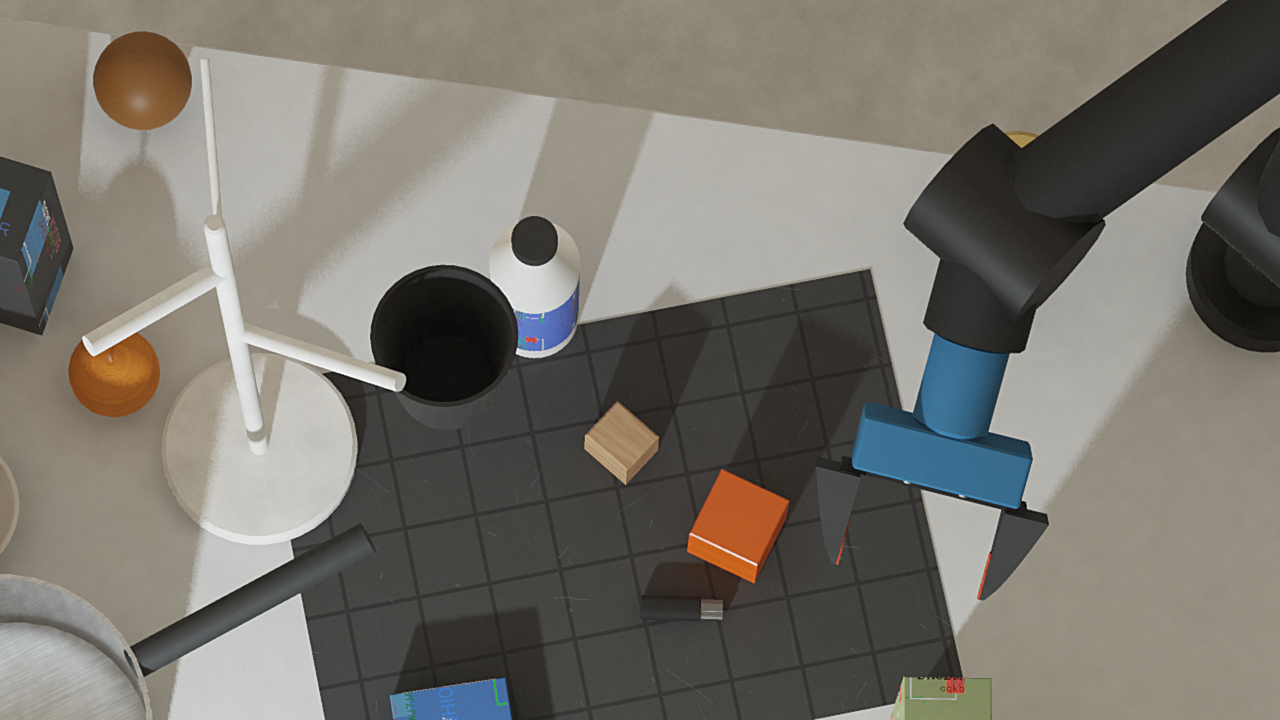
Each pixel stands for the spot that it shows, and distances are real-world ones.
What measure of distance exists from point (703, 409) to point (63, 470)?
0.430m

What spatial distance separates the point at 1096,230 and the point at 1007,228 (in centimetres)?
6.1

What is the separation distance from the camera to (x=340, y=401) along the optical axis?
3.369 m

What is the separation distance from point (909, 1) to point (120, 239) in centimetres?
100.9

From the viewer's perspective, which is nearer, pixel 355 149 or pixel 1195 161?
pixel 355 149

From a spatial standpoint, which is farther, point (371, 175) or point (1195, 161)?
point (1195, 161)

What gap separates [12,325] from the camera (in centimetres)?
339.1

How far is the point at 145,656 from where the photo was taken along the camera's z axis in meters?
3.215

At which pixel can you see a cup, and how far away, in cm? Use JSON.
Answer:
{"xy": [445, 343], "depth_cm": 315.8}

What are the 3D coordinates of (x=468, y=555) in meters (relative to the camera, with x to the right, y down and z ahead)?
(-0.114, 0.130, 3.356)

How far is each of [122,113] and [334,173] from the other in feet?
0.494

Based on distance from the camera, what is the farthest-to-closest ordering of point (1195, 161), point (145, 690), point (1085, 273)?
point (1195, 161), point (1085, 273), point (145, 690)

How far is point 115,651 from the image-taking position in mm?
3281

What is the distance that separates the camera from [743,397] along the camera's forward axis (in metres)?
3.390

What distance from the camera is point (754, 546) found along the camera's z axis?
3311 mm

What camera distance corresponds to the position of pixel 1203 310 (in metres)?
3.391

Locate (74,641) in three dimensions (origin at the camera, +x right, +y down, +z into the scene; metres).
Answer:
(-0.373, 0.186, 3.331)

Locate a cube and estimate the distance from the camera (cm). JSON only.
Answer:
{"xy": [738, 526], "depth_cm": 331.4}

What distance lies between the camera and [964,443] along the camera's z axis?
9.792 feet
